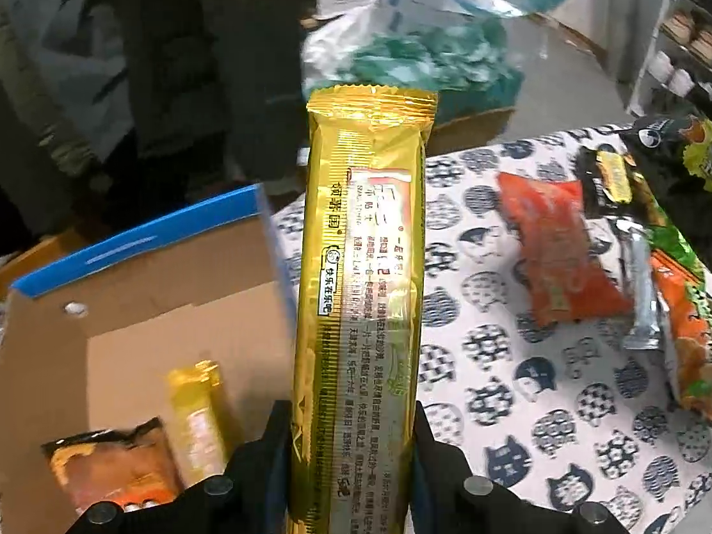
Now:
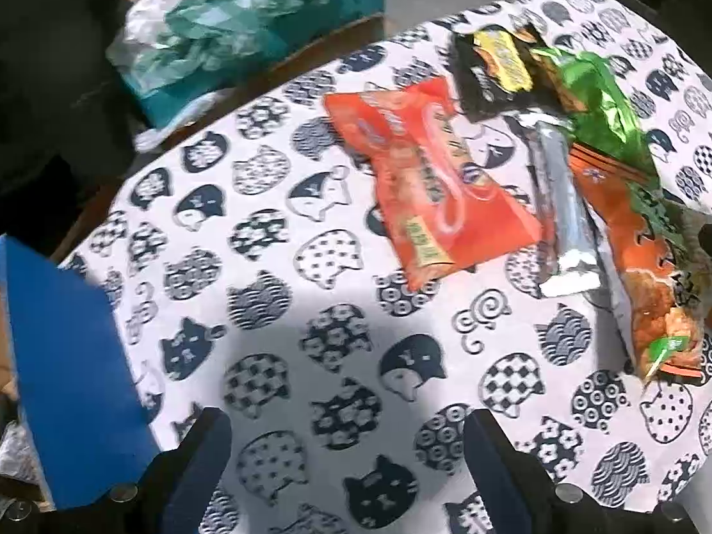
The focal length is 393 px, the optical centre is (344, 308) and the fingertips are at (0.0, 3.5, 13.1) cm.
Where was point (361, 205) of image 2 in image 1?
[510, 259]
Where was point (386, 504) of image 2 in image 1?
[510, 472]
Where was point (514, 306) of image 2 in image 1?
[601, 352]
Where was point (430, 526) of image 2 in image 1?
[537, 493]
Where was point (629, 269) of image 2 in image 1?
[681, 337]
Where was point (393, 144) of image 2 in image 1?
[543, 221]
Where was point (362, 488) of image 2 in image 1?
[496, 456]
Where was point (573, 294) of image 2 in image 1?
[640, 350]
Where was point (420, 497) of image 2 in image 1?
[532, 471]
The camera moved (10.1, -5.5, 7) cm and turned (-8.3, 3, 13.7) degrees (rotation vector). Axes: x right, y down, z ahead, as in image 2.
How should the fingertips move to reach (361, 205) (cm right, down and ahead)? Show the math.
Same point in image 1: (510, 259)
Lens distortion: too large to triangulate
Depth ≈ 25.7 cm
Right of the camera ≈ 1.1 cm
Down from the camera ≈ -7.0 cm
Offset = (right, down, depth) - fingertips = (1.1, -7.0, 25.7) - (0.0, 3.5, 13.1) = (1.1, -10.5, 12.6) cm
If I closed now, would that point be between the fingertips? no
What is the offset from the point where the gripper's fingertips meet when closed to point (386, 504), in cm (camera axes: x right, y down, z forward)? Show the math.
Same point in image 1: (510, 472)
Lens distortion: noticeable, but triangulation still works here
Corrected for the turn = (510, 472) rotated by (8.3, -3, -13.7) degrees = (506, 368)
Shift in y = 368 - 504 = -136 px
Pixels from centre = 368 - 308 = 60 px
Depth = (focal length × move down - pixels from centre × move ahead) / shift = (393 × (-5.5) - 60 × 7) / (-136) = (-2161.5 - 420) / (-136) = -2581.5 / (-136) = 19.0 cm
Right of the camera ≈ 2.2 cm
Down from the camera ≈ 10.4 cm
Offset = (right, down, depth) - fingertips = (2.2, 10.4, 19.0) - (0.0, 3.5, 13.1) = (2.2, 6.9, 5.9) cm
If I closed now, would that point be between the fingertips? no
